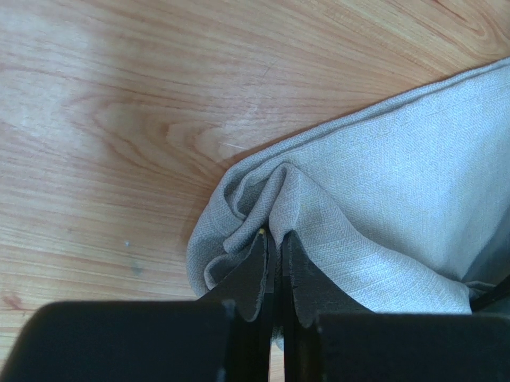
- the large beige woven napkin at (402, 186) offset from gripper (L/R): Right by 6 centimetres.
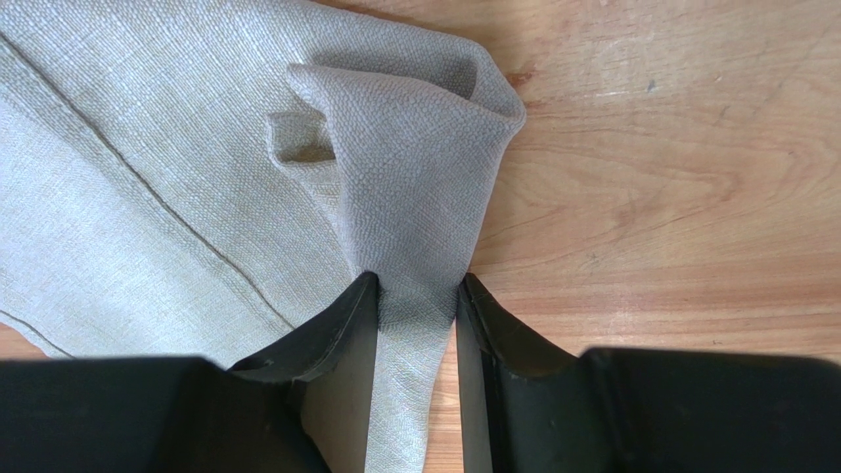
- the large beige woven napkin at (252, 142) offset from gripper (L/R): Left by 5 centimetres.
